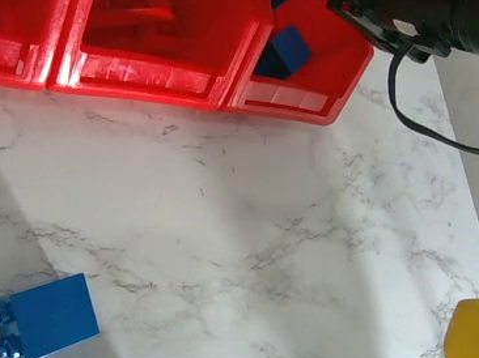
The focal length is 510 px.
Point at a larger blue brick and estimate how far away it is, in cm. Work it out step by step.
Pixel: (45, 315)
Opposite edges: (33, 288), (52, 353)
Size in the image = sqrt((52 - 33)^2 + (353 - 288)^2) = 68 px
Real size: about 3.1 cm
Depth = focal length * real size / size in the image = 510 * 3.1 / 68 = 23.2 cm
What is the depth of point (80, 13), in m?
0.257
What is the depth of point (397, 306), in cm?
45.3
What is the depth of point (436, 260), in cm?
51.1
